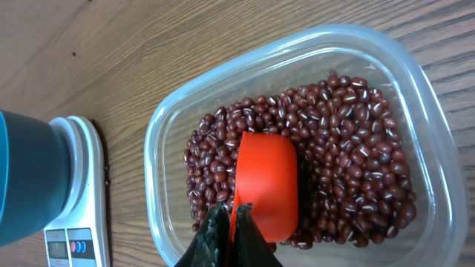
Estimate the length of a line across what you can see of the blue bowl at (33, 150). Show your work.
Real size ≈ 13.5 cm
Edges: (34, 119), (34, 232)
Apparent size = 232 − 119 = 113 px
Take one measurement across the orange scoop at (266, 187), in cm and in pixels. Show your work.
Real size ≈ 3.2 cm
Edges: (236, 184), (297, 191)
Apparent size = √((297 − 236)² + (191 − 184)²) = 61 px
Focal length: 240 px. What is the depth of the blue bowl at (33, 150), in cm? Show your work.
Distance from the camera = focal length × real size / apparent size = 240 × 13.5 / 113 = 28.7 cm
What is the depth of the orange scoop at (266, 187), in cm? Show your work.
Distance from the camera = focal length × real size / apparent size = 240 × 3.2 / 61 = 12.6 cm
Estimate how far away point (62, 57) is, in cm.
45.8
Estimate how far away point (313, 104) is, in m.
0.139
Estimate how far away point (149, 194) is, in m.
0.158
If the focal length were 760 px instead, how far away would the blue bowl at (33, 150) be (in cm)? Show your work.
Distance from the camera = focal length × real size / apparent size = 760 × 13.5 / 113 = 90.8 cm
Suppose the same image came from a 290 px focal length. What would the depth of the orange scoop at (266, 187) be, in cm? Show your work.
Distance from the camera = focal length × real size / apparent size = 290 × 3.2 / 61 = 15.2 cm
